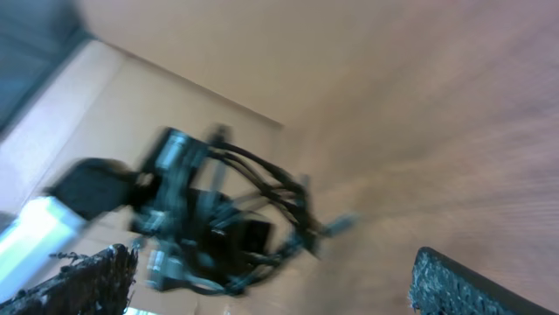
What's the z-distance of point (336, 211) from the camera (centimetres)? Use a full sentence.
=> Point (336, 211) has a depth from the camera of 53.6 centimetres.
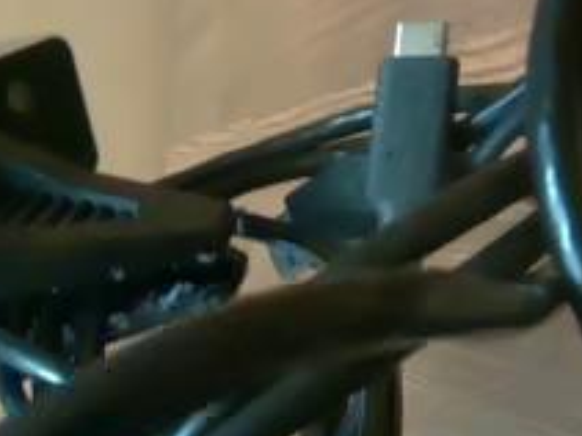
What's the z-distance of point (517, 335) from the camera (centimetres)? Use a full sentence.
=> Point (517, 335) has a depth from the camera of 34.7 centimetres.
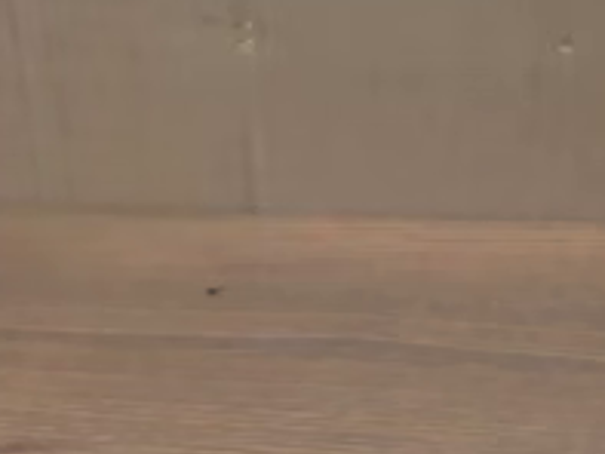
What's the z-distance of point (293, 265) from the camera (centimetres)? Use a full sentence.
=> Point (293, 265) has a depth from the camera of 58.2 centimetres.
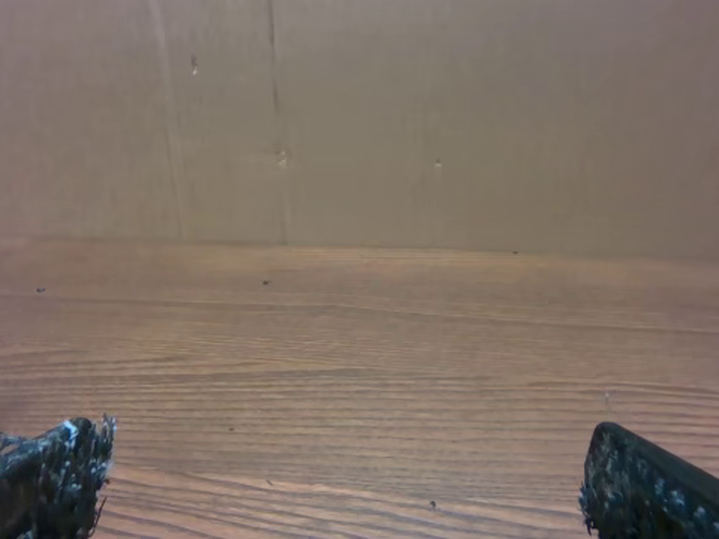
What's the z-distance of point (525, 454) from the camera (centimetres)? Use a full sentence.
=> Point (525, 454) has a depth from the camera of 32.0 centimetres.
